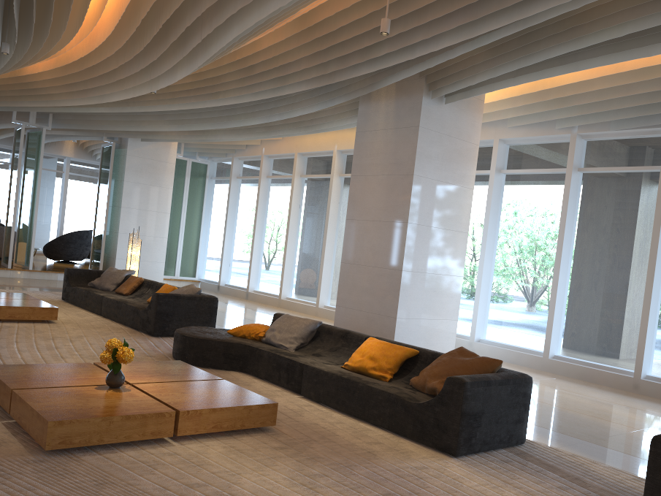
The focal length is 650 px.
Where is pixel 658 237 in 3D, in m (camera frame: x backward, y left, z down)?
(-8.23, -4.26, -0.15)

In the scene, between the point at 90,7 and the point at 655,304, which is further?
the point at 90,7

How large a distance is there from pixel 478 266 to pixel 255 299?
660 cm

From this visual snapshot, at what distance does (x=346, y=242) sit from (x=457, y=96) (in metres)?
2.52

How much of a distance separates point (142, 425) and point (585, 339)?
22.8 feet

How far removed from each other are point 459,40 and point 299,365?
11.2ft

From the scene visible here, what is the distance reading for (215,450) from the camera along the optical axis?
422 cm

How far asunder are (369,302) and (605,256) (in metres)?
3.43

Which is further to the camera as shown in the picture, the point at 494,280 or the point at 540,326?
the point at 494,280

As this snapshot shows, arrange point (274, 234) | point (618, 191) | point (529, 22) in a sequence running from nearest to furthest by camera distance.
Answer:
point (529, 22)
point (618, 191)
point (274, 234)

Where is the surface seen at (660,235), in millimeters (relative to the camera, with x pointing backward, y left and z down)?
(-8244, -4295, -164)

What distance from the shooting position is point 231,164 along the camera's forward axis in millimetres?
16837

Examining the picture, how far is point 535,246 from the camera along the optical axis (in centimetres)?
990

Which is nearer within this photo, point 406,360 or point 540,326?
point 406,360

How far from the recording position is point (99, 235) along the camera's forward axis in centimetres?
1624

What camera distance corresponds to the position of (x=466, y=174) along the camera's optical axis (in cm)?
903

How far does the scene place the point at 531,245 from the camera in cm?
996

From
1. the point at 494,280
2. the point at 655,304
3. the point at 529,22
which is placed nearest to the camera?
the point at 529,22

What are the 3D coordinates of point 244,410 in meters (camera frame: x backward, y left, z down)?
(-4.59, 0.61, 1.16)

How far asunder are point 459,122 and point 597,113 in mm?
1937

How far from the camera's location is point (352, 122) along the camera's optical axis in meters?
10.6

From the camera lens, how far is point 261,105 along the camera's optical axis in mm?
11327

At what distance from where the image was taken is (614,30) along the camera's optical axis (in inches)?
219
